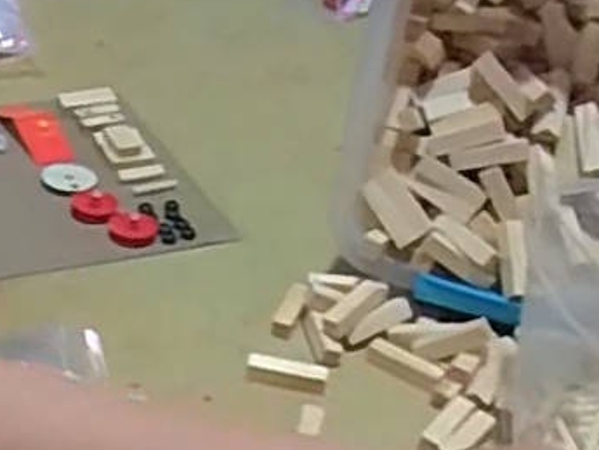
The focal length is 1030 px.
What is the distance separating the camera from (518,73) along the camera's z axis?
592 mm

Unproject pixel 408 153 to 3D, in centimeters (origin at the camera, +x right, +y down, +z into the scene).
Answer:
(6.0, -3.9, 57.6)

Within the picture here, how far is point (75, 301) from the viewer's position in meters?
0.559

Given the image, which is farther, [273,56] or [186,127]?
[273,56]

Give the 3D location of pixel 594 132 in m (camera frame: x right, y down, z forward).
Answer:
(0.157, -0.049, 0.561)

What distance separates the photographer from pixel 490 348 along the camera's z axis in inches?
20.93

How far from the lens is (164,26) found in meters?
0.921

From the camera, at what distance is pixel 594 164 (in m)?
0.556

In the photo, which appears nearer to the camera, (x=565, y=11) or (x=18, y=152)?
(x=565, y=11)

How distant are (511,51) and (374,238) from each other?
13.3 centimetres

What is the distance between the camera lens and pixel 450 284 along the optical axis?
561mm

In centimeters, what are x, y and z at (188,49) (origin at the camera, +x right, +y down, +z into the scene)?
(-9.6, -15.1, 89.2)

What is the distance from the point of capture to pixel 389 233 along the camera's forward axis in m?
0.572

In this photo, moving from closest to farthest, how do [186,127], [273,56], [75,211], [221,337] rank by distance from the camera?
[221,337] < [75,211] < [186,127] < [273,56]

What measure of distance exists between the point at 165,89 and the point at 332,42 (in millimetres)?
161

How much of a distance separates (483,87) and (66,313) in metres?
0.258

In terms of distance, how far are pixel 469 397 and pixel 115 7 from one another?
1.865 ft

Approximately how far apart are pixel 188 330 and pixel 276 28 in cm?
47.5

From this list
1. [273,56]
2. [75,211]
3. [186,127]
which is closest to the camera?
[75,211]

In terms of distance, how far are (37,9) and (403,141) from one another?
1.515 feet

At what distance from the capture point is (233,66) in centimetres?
86.8

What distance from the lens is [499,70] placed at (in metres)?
0.566

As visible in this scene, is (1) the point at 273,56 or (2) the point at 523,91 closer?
(2) the point at 523,91
